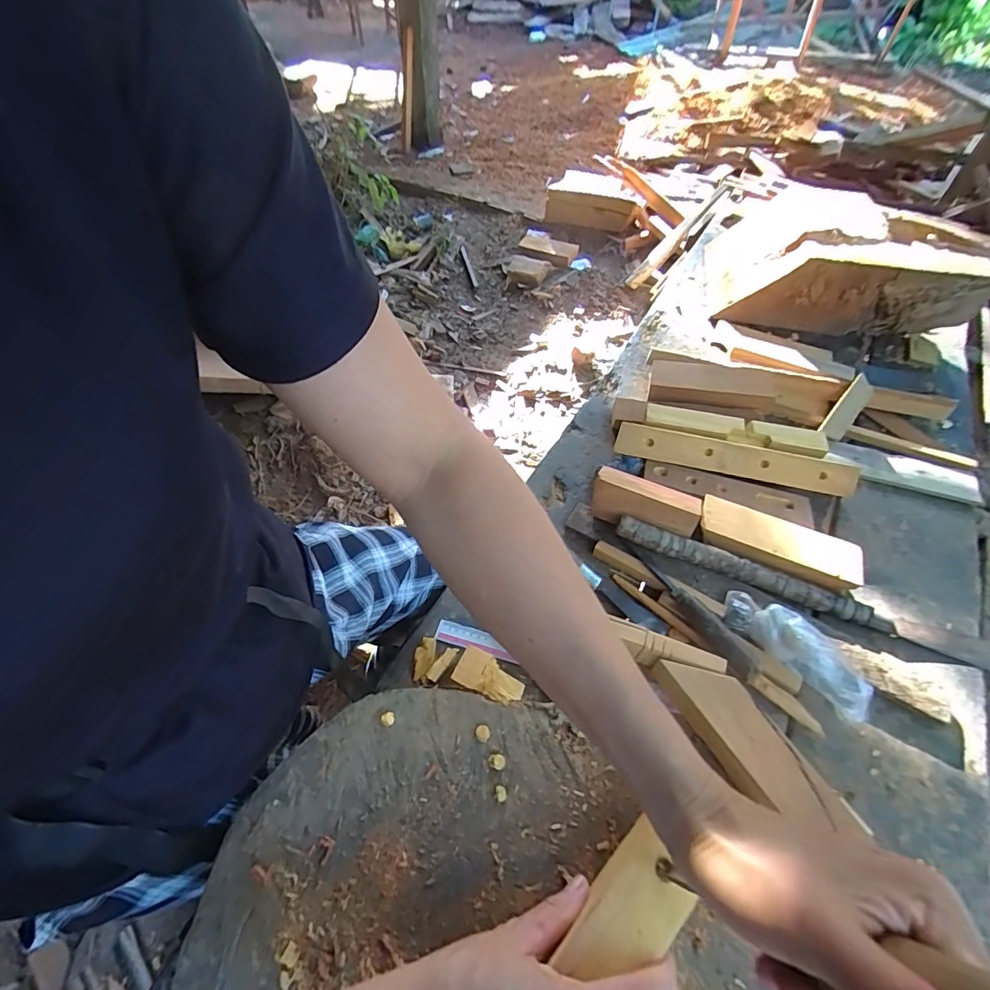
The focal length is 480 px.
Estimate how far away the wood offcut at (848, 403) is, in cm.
85.7
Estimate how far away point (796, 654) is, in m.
0.580
